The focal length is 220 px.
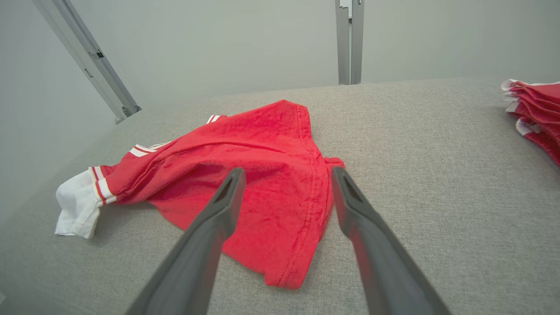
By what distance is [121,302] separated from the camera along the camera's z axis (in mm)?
227

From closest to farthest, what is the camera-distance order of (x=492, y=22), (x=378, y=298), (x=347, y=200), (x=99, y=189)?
(x=378, y=298) < (x=347, y=200) < (x=99, y=189) < (x=492, y=22)

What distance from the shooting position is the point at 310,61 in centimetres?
72.7

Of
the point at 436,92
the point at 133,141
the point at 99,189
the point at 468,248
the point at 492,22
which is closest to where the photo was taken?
the point at 468,248

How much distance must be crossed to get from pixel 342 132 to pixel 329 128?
0.073 ft

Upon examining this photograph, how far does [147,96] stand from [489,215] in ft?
3.939

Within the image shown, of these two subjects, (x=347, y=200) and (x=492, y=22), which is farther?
(x=492, y=22)

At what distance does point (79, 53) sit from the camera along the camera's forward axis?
79.8 centimetres

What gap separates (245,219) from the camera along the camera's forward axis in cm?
22.3

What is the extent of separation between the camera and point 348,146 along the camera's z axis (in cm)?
29.5

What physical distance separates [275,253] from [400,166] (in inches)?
6.91

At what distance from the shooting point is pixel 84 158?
1.506 ft

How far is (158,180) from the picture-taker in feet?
0.846

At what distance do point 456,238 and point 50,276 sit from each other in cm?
48.2

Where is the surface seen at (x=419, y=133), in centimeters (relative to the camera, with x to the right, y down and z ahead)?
(18.7, -3.1, 28.6)

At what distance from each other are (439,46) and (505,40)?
0.165 metres

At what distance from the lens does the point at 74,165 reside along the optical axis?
17.57 inches

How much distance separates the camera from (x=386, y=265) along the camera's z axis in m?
0.064

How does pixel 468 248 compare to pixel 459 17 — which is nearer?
pixel 468 248

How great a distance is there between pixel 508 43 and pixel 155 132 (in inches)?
36.79

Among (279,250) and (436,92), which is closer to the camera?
(279,250)

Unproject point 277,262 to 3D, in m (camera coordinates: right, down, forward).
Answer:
(-0.002, 0.091, 0.185)

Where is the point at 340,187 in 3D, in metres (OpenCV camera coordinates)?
(0.026, 0.013, 0.093)
